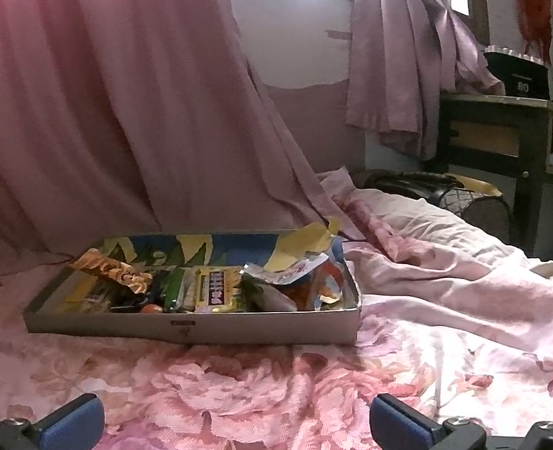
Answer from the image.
How far from the camera would you say the shallow grey cardboard box @ x=260, y=326 is in cm? Leave out the unit. 37.2
How far from the camera would you say the yellow pack @ x=215, y=289 is in cm? Leave out the unit. 42.0
How far from the camera would you say the orange-gold wrapper @ x=115, y=270 is in cm? Leave out the unit. 43.8
How far from the camera would you say the wooden desk @ x=545, y=138 is in cm? Leave out the unit. 74.2
How far from the camera would you say the point at x=428, y=58 is in cm? Leave out the unit. 89.8
How far from the camera would you say the point at x=76, y=129 is in cm? Leave out the unit. 63.9
The point at x=483, y=109 from the wooden desk @ x=545, y=138, distance in cm? Leave out the unit. 17.5
